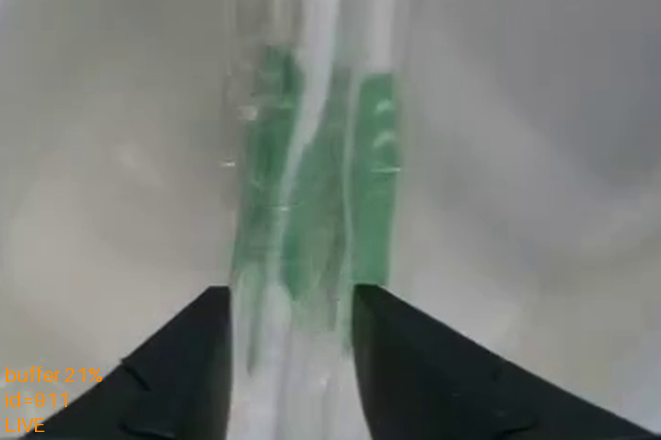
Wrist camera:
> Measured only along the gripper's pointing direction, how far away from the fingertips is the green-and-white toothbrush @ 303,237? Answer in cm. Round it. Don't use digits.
four centimetres
